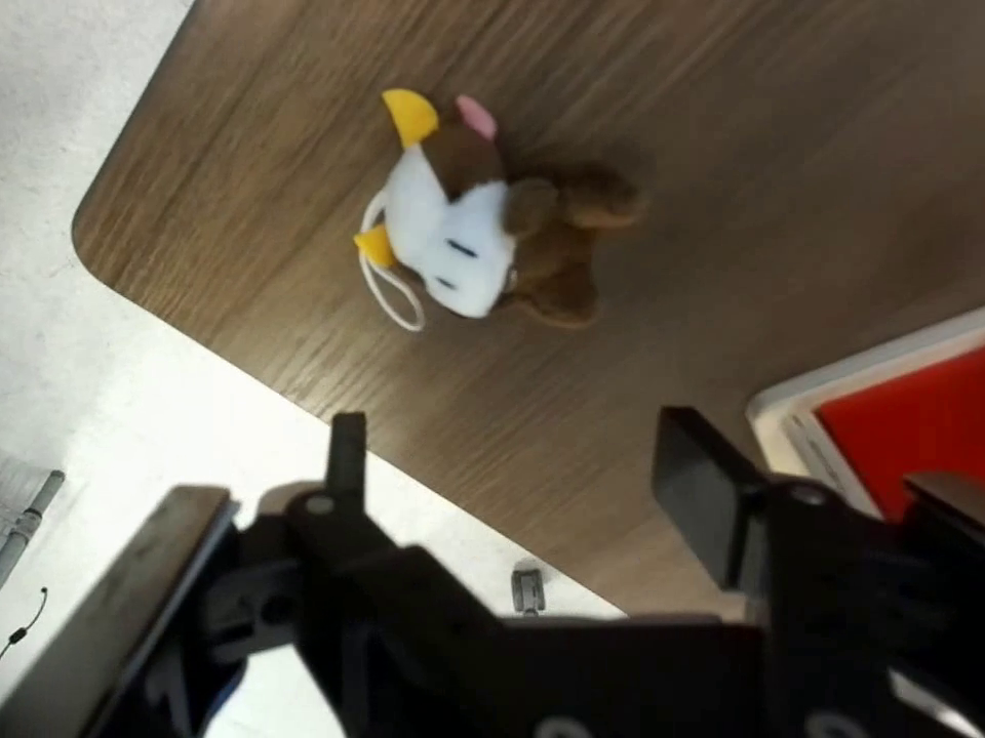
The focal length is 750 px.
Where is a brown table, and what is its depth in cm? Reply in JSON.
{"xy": [271, 154], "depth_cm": 20.9}
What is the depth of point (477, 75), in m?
0.192
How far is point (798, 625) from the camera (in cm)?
8.3
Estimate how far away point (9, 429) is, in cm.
122.1
